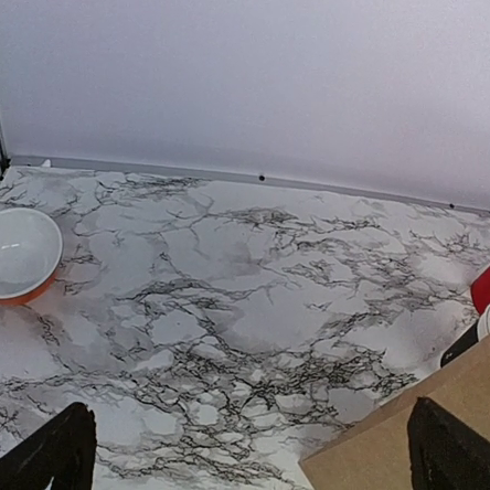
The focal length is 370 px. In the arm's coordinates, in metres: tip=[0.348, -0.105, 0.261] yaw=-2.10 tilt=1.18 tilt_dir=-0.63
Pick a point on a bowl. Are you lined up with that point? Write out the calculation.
Bowl: pixel (11, 252)
Going straight down, the gripper lands at: (184, 483)
Gap right in the picture: about -0.219 m
Gap up in the picture: about 0.206 m
Picture right, in the arm's axes = (cos(yaw), sin(yaw)) = (cos(-2.10), sin(-2.10)) = (-0.505, -0.863)
Picture up, in the arm's axes = (-sin(yaw), cos(yaw)) = (0.863, -0.505)
Move = gap right * picture right + gap up * picture up = -0.219 * (-0.505, -0.863) + 0.206 * (0.863, -0.505) = (0.288, 0.085) m
Goal = tip + move = (0.348, -0.105) + (0.288, 0.085) = (0.636, -0.020) m
Length of the move = sqrt(0.288^2 + 0.085^2) = 0.300 m
Lined up (within 0.02 m)? 0.300 >= 0.02, so no
